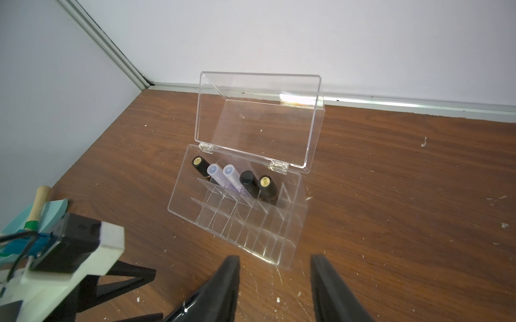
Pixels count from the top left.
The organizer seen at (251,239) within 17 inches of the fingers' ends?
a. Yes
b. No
a
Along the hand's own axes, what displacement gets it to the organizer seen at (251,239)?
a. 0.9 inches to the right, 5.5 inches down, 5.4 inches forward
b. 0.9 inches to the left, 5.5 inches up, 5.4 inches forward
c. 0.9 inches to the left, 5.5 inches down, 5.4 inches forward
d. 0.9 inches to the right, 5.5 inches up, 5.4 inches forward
c
